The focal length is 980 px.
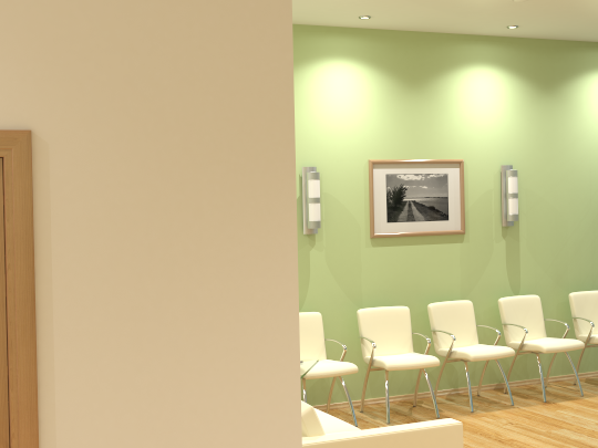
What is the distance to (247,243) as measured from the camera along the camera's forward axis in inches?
153

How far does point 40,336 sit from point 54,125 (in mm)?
764

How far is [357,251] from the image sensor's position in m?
8.68

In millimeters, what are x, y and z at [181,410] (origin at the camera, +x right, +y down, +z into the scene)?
(-450, 715, 3780)

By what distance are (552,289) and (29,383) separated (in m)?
6.94

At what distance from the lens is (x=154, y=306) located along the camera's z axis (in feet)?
12.2

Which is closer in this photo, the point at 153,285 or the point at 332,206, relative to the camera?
the point at 153,285

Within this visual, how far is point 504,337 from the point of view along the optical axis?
30.6ft

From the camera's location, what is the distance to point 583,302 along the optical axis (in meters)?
9.45

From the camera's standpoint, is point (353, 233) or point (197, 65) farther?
point (353, 233)

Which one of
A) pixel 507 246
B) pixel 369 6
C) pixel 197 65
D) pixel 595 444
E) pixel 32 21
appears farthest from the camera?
pixel 507 246

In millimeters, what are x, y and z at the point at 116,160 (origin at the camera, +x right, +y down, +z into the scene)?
(-677, -235, 3663)

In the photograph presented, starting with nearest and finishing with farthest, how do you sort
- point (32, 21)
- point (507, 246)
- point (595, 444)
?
1. point (32, 21)
2. point (595, 444)
3. point (507, 246)

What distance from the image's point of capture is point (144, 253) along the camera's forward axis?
3711 mm

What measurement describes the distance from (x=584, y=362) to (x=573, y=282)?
809 mm

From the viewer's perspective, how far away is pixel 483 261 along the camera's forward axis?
9229 mm

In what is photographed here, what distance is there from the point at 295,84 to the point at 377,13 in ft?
3.11

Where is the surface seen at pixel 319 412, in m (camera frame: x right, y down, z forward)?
(0.13, 1.18, 6.17)

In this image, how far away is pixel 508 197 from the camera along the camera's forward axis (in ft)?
30.2

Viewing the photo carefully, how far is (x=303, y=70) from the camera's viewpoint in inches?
333

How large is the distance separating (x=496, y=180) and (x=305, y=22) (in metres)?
2.43

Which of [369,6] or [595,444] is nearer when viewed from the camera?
[595,444]

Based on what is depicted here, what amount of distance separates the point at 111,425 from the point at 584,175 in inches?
280
